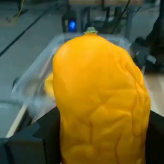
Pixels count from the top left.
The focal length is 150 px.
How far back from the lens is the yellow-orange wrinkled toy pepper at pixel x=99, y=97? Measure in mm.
That's 71 mm.

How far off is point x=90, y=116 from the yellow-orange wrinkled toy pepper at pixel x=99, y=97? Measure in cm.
Roughly 1.0 cm.

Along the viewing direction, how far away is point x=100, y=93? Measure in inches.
That's 2.8 in.

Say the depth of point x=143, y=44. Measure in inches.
About 23.4 in from the camera.

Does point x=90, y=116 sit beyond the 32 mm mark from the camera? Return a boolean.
True

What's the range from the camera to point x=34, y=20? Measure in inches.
It's roughly 146.2 in from the lens.

